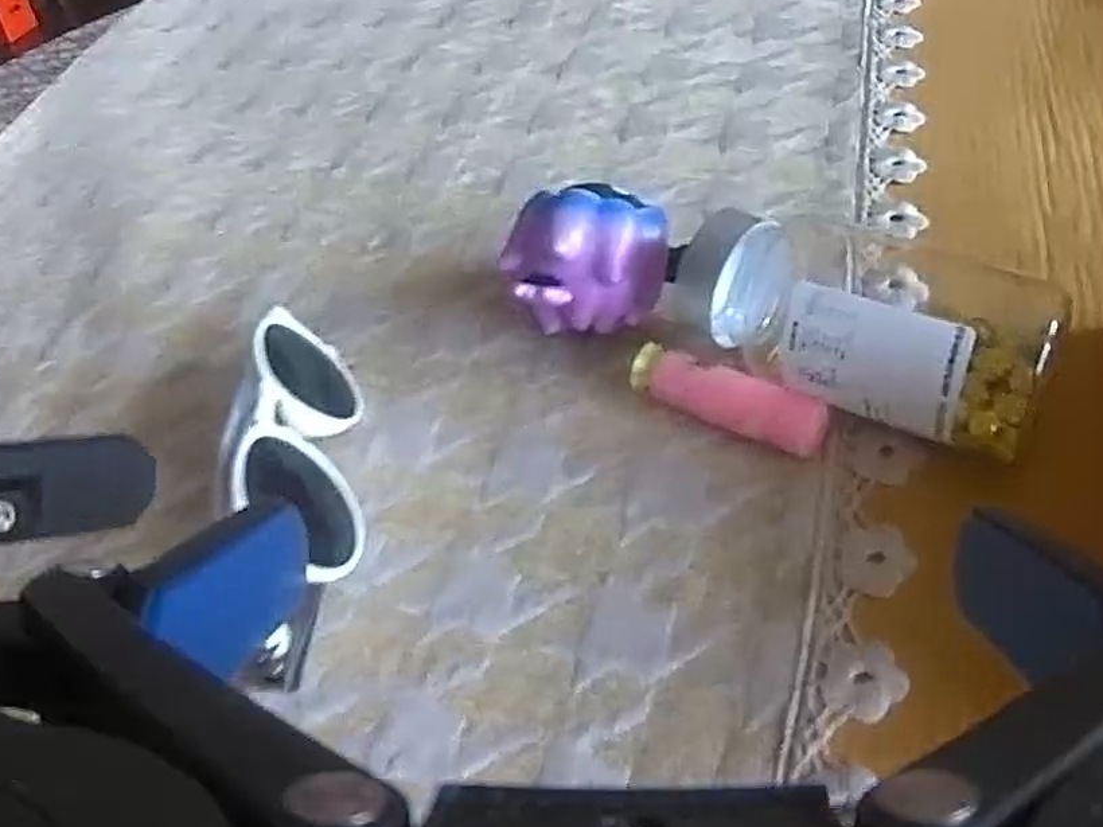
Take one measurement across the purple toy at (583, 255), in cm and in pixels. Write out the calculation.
Real size ≈ 4.7 cm
Edges: (583, 183), (583, 335)
Size in pixels = 335 − 183 = 152 px
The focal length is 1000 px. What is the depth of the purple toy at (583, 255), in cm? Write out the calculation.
Depth = focal length × real size ÷ size in pixels = 1000 × 4.7 ÷ 152 = 30.9 cm
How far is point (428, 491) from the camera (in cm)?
28.7
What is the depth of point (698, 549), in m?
0.259
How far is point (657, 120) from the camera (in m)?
0.423
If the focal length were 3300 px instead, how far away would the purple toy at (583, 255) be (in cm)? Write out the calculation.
Depth = focal length × real size ÷ size in pixels = 3300 × 4.7 ÷ 152 = 102.0 cm
